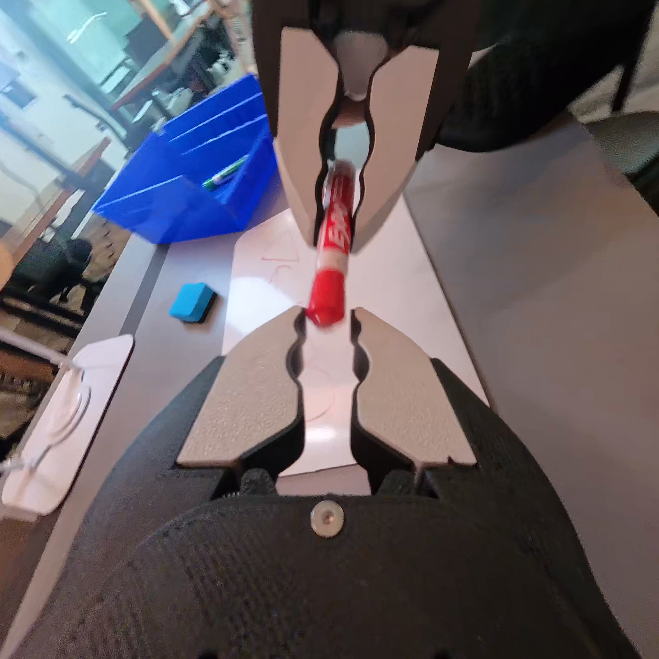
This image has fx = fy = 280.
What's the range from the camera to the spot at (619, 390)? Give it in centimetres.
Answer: 15 centimeters
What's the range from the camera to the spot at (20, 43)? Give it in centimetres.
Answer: 373 centimeters
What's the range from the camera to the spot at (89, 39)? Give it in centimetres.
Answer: 405 centimeters
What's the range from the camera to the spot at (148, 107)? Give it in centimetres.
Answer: 336 centimeters
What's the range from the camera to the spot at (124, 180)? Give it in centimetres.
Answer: 50 centimeters
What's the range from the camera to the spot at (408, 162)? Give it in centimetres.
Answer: 13 centimeters
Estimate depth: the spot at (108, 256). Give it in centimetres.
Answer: 292 centimeters
